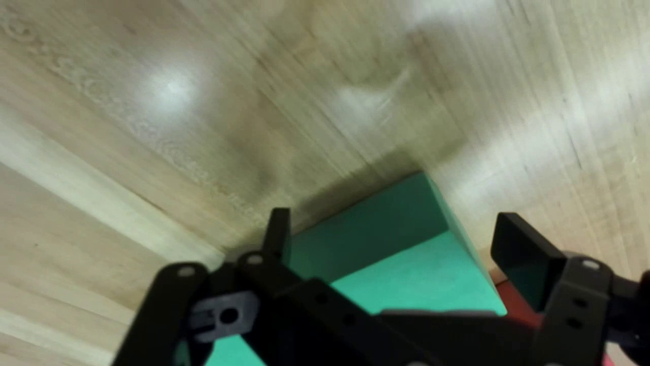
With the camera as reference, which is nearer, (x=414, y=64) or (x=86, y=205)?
(x=414, y=64)

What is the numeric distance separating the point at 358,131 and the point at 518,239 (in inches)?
2.92

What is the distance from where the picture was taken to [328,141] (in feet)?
0.51

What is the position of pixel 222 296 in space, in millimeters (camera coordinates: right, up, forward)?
(-30, -33, 108)

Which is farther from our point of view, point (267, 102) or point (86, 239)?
point (86, 239)

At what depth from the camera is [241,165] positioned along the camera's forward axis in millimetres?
162

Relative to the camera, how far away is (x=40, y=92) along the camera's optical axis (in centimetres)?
13.6

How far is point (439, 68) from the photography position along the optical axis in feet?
0.46

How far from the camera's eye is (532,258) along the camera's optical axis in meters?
0.13

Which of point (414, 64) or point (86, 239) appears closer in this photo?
point (414, 64)

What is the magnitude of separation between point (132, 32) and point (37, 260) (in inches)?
5.56

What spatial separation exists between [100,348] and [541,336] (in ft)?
0.90

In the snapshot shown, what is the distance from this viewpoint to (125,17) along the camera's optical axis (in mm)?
121

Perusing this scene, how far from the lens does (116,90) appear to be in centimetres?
13.7

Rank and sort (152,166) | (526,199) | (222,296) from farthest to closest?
(526,199) → (152,166) → (222,296)

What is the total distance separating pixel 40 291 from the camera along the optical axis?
0.21m

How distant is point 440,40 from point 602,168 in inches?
4.22

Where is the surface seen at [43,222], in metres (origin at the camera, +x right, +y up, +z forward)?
(-0.133, -0.019, 0.176)

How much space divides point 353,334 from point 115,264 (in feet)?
0.55

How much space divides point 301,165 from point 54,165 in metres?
0.10

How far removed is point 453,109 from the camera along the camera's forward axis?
150 millimetres

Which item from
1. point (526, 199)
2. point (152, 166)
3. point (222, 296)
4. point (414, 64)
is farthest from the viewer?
point (526, 199)

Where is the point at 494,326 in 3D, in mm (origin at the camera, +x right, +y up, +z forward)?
(42, -35, 92)
